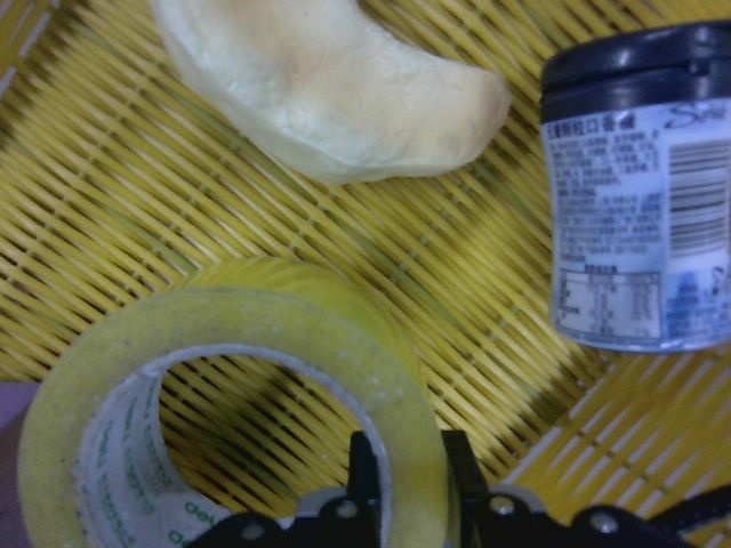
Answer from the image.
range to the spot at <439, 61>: 0.144 m
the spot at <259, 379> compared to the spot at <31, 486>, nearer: The spot at <31, 486>
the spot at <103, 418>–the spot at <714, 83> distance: 0.168 m
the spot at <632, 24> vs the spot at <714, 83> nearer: The spot at <714, 83>
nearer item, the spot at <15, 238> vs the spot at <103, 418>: The spot at <103, 418>
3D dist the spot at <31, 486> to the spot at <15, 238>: 0.086 m
